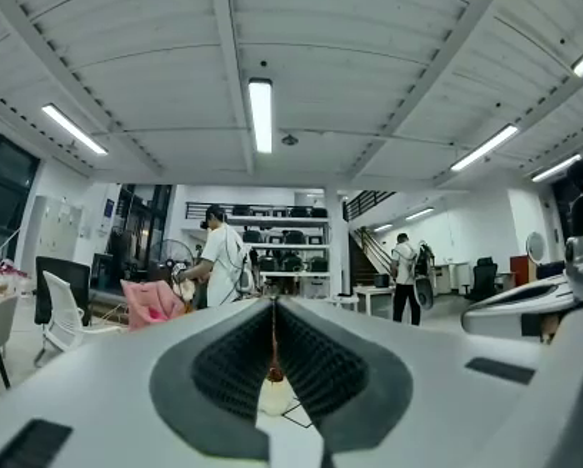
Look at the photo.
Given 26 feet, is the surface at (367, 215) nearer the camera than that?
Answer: yes
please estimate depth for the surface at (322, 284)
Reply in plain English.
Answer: It's about 11.5 feet away.
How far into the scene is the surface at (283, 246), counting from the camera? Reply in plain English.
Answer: The depth is 11.0 feet.
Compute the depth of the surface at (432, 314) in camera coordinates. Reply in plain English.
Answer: Around 12.8 feet.
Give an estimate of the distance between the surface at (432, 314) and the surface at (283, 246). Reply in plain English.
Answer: They're about 10.7 feet apart.
